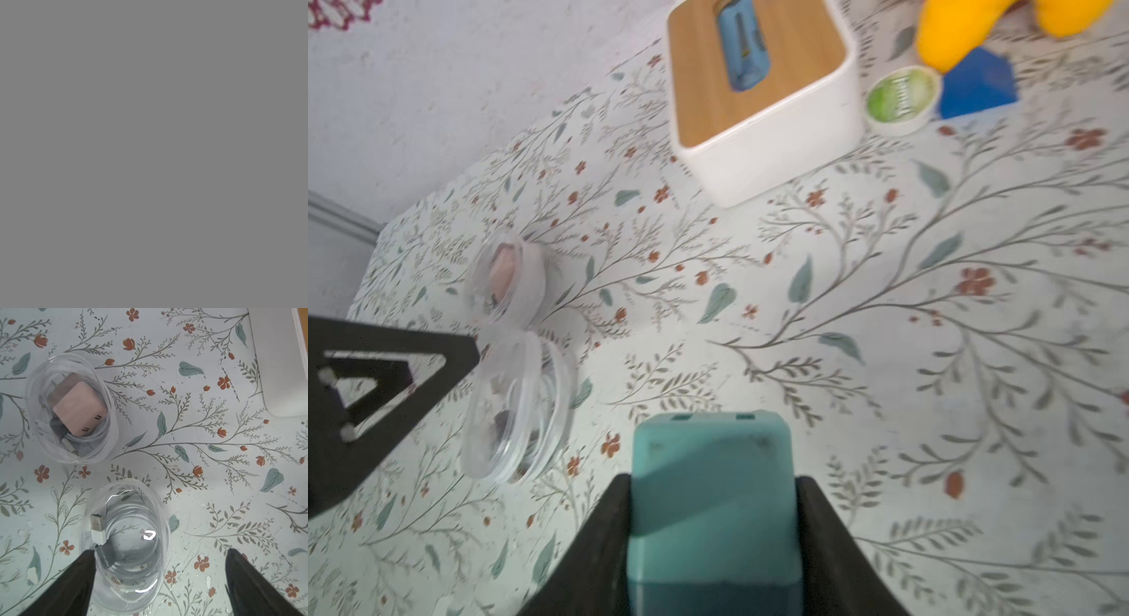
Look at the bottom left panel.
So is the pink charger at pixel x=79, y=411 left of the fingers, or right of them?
left

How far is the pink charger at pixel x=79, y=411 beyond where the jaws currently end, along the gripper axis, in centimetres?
roughly 10.5 cm

